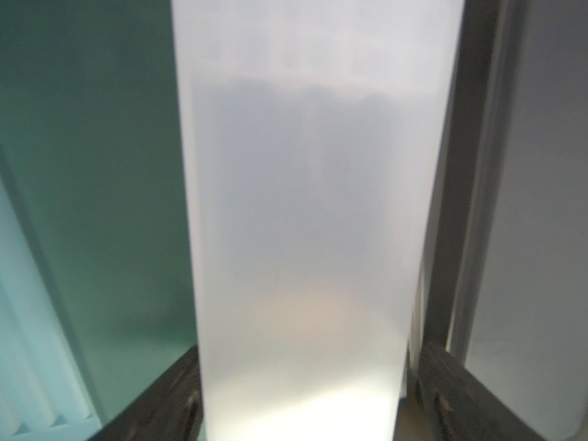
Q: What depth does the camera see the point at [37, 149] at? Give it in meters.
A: Approximately 0.080 m
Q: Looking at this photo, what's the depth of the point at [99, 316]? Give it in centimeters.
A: Approximately 9.7 cm
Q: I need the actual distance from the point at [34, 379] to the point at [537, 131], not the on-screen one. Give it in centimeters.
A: Approximately 20.1 cm
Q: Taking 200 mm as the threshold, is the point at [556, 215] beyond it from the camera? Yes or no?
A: No
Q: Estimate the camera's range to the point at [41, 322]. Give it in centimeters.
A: Approximately 9.6 cm
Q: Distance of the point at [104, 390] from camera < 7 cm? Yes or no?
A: No
